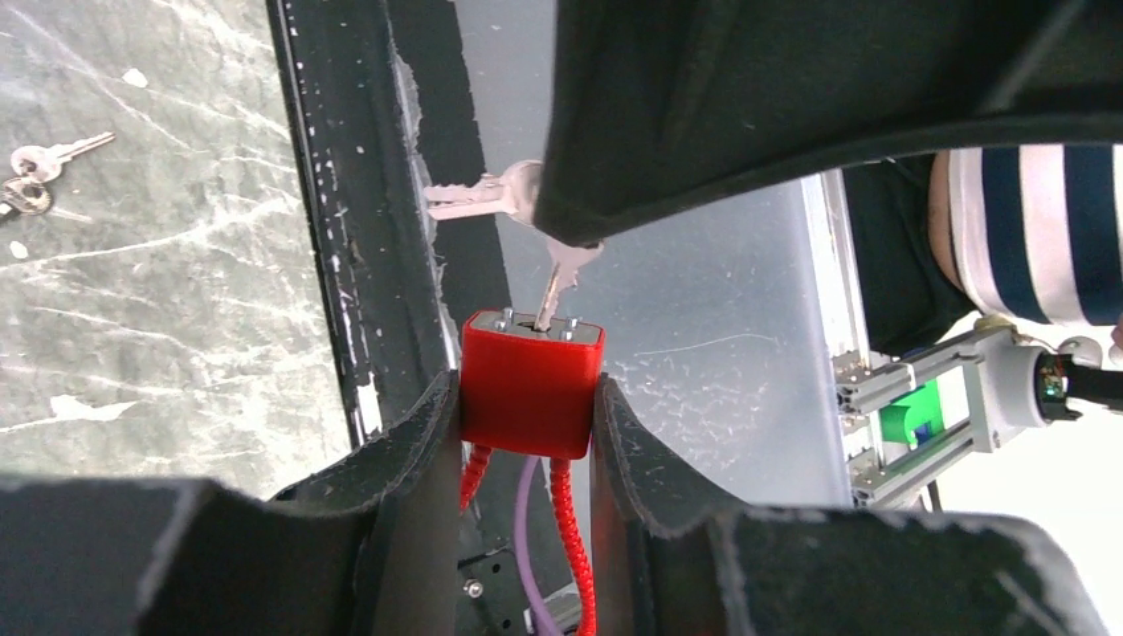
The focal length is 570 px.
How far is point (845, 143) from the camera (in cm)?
8.3
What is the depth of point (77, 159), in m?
0.290
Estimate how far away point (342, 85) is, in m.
0.364
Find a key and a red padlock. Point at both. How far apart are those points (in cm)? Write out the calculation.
Key: pixel (36, 162), depth ≈ 28.1 cm
Red padlock: pixel (527, 370), depth ≈ 13.1 cm
Difference in the image plane ≈ 26.8 cm
Depth difference = 28.1 - 13.1 = 15.0 cm
Total distance = √(difference in the image plane² + depth difference²) = √(26.8² + 15.0²) = 30.7 cm
